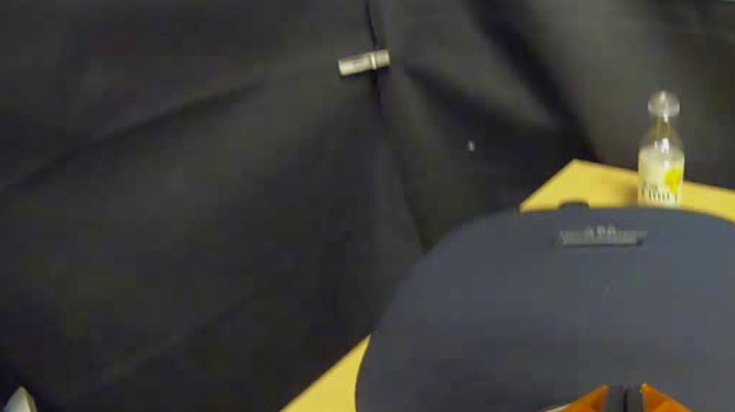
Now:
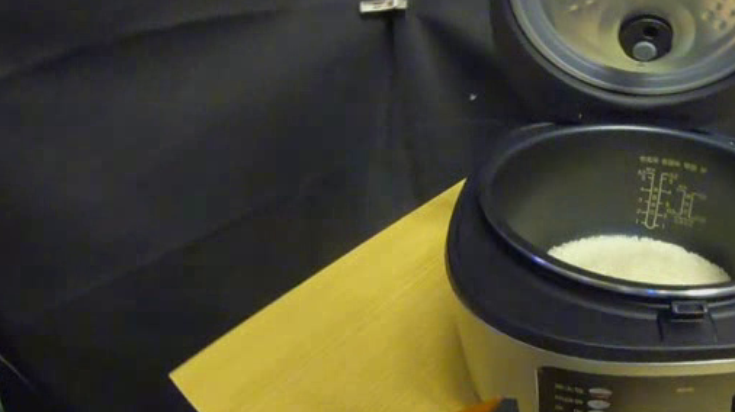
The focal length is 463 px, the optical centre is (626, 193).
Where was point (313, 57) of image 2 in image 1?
[298, 126]
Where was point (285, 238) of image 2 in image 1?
[300, 304]
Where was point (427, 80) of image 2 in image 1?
[422, 133]
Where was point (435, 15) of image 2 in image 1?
[419, 65]
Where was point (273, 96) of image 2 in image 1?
[264, 172]
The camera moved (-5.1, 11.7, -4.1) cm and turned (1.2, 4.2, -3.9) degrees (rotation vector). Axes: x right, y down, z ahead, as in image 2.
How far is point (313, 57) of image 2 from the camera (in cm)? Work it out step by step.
Same point in image 1: (298, 126)
Lens distortion: too large to triangulate
Depth by eye ≈ 66.7 cm
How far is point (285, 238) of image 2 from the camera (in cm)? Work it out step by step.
Same point in image 1: (300, 304)
Lens distortion: too large to triangulate
Depth by eye ≈ 70.1 cm
